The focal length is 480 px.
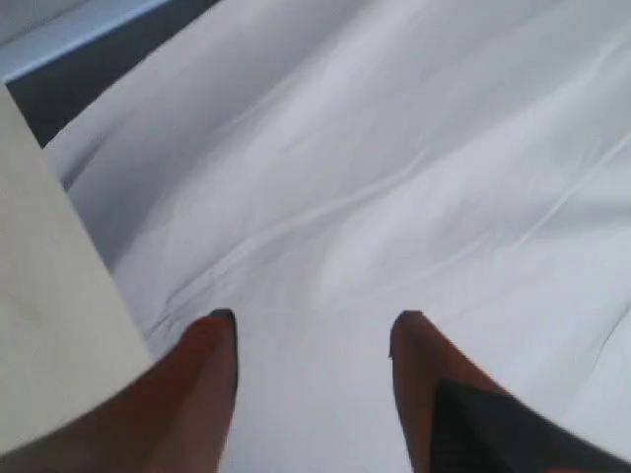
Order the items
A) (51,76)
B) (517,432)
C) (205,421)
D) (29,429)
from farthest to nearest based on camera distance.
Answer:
1. (51,76)
2. (29,429)
3. (205,421)
4. (517,432)

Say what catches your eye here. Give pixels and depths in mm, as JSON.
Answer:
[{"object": "desk", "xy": [44, 297], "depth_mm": 522}]

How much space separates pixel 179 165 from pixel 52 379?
402 mm

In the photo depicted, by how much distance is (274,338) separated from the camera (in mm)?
808

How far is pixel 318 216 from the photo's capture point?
0.816 meters

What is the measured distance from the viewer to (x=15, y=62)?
100.5 cm

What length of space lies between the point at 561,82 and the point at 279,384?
0.728m

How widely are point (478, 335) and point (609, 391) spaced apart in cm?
24.3

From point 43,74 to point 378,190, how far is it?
732 mm

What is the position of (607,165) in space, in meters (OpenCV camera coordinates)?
(0.525, -0.087, 0.876)

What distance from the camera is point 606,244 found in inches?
33.82

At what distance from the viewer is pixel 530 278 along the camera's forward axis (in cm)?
84.4

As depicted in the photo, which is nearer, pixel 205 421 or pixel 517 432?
pixel 517 432

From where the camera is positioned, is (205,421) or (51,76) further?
(51,76)

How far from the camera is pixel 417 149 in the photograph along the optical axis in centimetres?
84.6

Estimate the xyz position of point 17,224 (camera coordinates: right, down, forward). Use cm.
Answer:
(-32.4, 1.2, 53.7)

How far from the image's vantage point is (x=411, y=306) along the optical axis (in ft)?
2.702

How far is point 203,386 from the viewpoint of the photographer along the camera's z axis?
87mm
